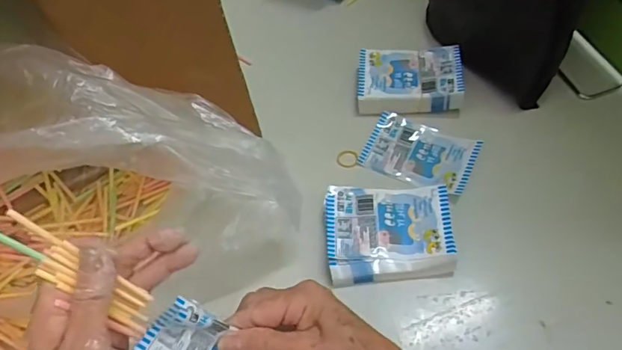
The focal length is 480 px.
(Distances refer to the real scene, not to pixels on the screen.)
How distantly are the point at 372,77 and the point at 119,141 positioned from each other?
29.6cm

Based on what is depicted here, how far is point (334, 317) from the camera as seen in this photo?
0.316 metres

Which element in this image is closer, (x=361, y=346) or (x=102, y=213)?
(x=361, y=346)

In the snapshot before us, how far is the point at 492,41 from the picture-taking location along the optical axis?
483mm

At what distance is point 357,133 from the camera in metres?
0.495

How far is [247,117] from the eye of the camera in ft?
1.428

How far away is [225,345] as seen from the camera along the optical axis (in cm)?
32.0

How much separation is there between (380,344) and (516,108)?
30.2cm

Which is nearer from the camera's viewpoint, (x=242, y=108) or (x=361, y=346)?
(x=361, y=346)

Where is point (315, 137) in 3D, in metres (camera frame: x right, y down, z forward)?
(0.005, -0.038, 0.500)

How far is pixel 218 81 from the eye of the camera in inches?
15.56

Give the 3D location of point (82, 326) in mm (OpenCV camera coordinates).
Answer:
(-124, 82, 261)

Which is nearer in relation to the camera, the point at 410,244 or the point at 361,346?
the point at 361,346

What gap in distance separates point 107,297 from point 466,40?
1.365ft

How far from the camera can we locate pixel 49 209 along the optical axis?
0.455 m

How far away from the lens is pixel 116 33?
0.352 meters

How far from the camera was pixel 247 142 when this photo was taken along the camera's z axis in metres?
0.327

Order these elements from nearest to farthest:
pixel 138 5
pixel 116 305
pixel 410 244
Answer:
pixel 116 305, pixel 138 5, pixel 410 244

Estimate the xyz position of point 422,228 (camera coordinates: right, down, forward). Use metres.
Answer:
(0.096, 0.046, 0.412)

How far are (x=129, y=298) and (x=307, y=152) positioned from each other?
0.242 metres

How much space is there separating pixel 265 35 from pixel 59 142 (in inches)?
14.39

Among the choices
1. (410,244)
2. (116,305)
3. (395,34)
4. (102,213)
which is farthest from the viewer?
(395,34)

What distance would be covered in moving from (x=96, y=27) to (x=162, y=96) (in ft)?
0.264
